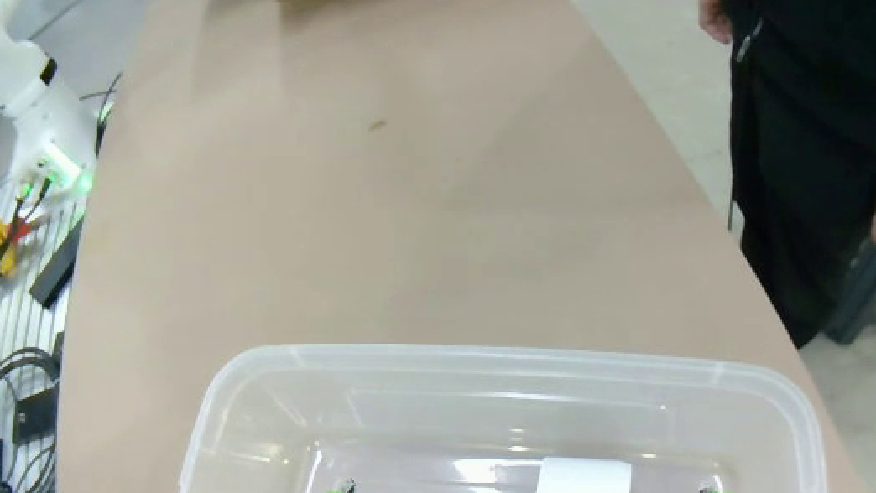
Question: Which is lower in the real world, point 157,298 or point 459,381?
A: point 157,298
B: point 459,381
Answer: A

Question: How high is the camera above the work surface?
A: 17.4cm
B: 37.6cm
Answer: B

